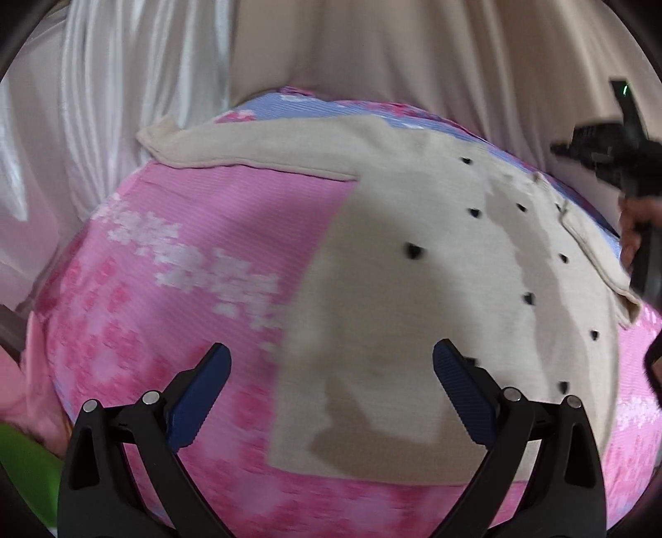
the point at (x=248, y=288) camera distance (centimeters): 24
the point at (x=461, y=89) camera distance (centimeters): 43
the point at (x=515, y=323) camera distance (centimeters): 23
